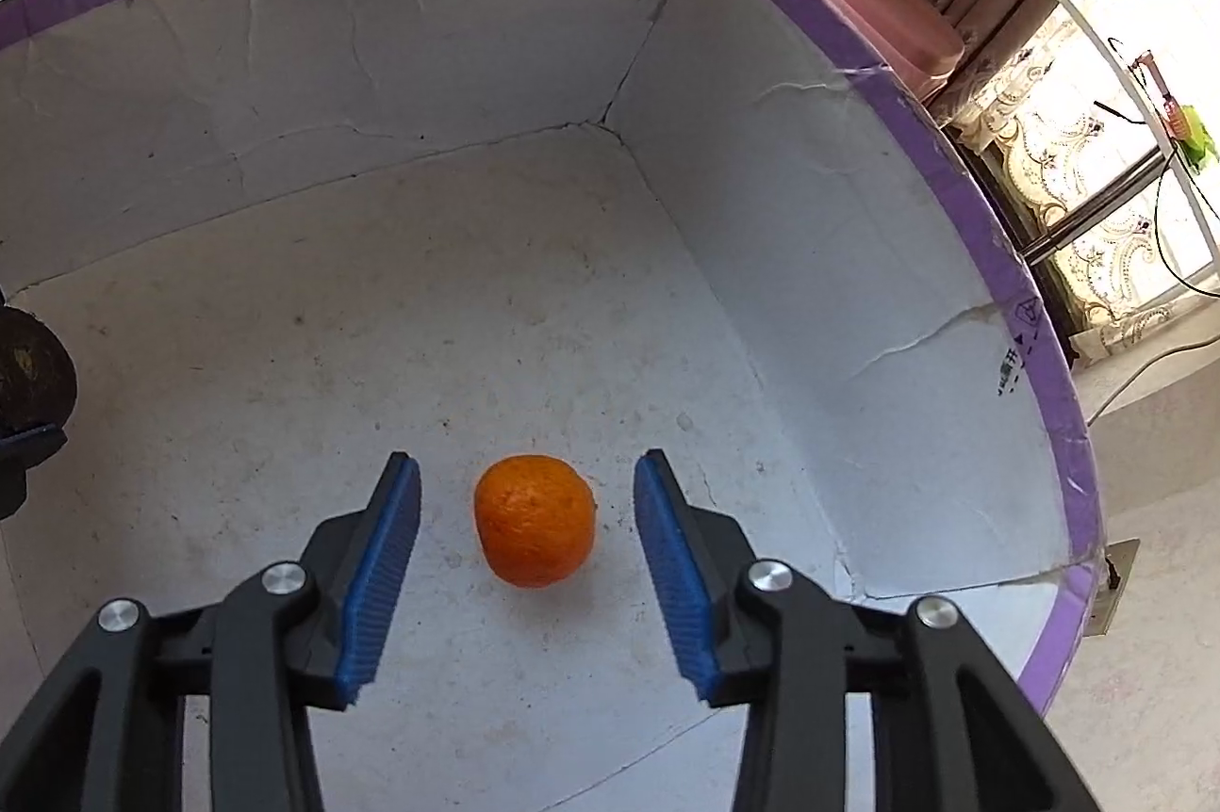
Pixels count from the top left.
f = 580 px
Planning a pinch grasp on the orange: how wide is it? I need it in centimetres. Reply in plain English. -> Probably around 3.1 cm.
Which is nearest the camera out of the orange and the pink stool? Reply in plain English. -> That's the orange.
